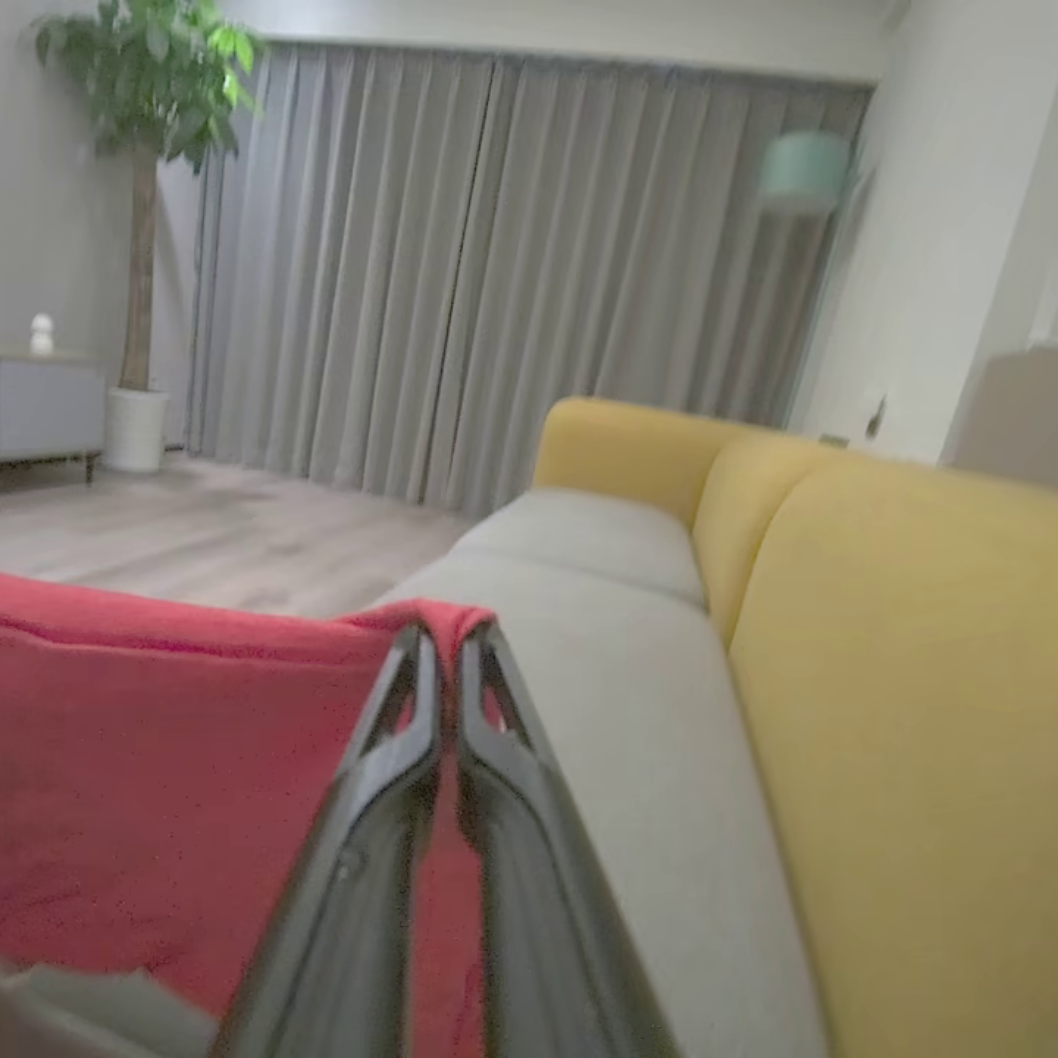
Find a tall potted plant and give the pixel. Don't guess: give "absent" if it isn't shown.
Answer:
(x=149, y=90)
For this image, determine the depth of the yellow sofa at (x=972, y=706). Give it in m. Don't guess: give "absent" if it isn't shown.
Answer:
About 0.46 m.
